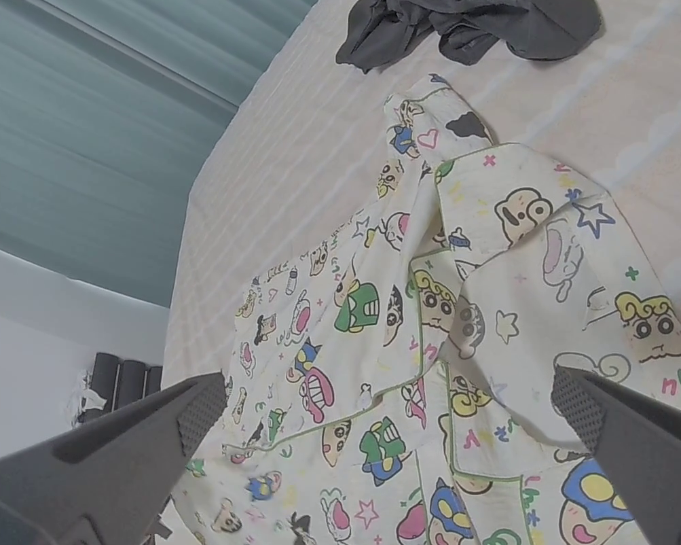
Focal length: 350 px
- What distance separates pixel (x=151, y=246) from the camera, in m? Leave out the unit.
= 2.077
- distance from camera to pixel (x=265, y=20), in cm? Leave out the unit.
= 120.7
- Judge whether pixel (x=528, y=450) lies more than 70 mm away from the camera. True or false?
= true
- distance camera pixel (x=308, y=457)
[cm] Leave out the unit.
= 34.3
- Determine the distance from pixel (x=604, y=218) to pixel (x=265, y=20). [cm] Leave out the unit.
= 151.5
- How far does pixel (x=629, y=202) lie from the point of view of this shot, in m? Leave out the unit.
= 0.168
